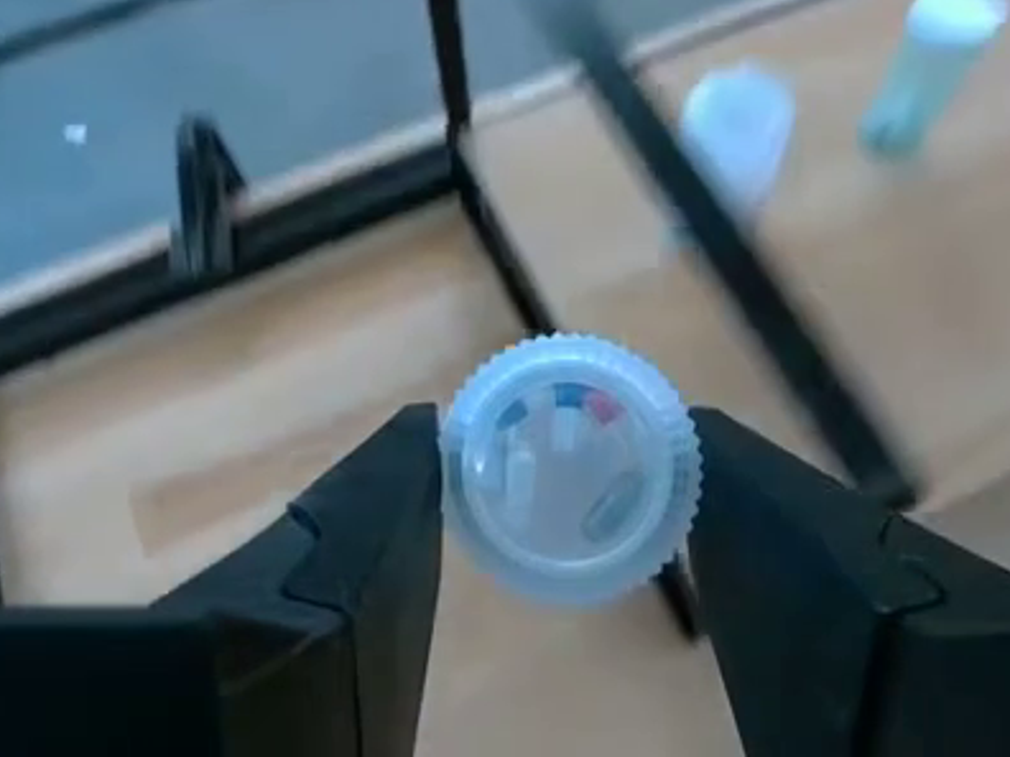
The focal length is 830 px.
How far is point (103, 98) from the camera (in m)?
1.550
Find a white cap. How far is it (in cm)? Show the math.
Position in the image: (564, 437)
Edges: (560, 338), (581, 605)
Size in the image = √((581 − 560)² + (605 − 338)²) = 268 px
Real size ≈ 3.3 cm
Distance from the camera = focal length × real size ÷ size in the image = 830 × 3.3 ÷ 268 = 10.2 cm
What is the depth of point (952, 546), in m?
0.069
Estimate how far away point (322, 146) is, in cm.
146.5
